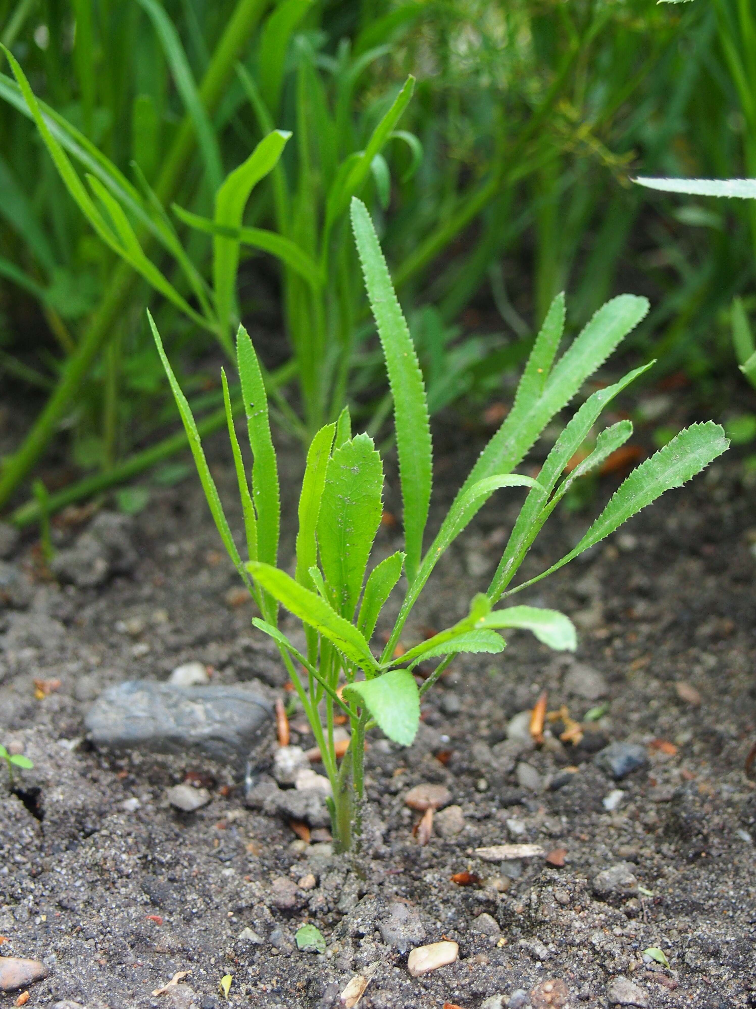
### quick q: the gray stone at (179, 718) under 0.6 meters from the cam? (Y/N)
Y

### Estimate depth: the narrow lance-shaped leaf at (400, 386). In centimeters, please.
30.0

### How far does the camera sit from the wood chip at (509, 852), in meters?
0.321

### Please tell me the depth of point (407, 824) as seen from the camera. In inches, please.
13.0

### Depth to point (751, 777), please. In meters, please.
0.339

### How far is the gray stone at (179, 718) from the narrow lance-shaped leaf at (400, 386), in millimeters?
102

